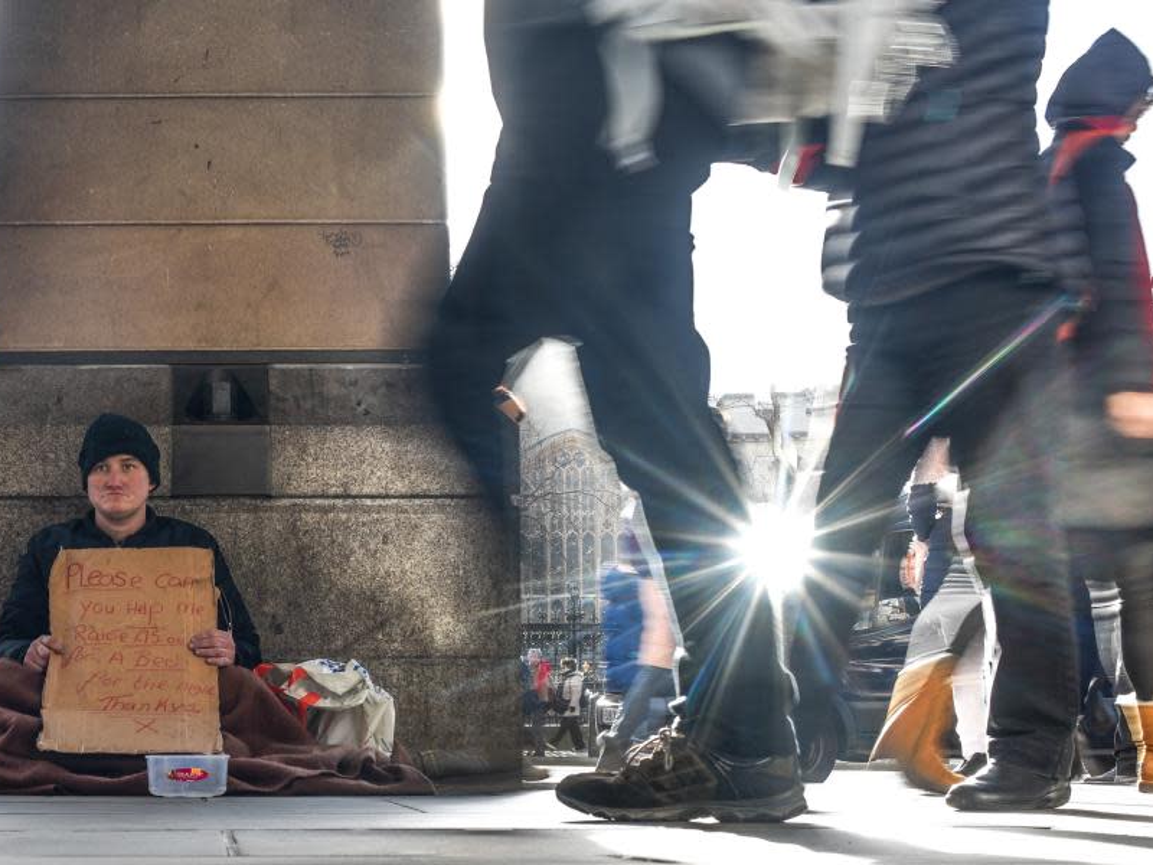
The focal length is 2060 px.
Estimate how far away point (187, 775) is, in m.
4.879
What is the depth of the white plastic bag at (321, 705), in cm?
552.7
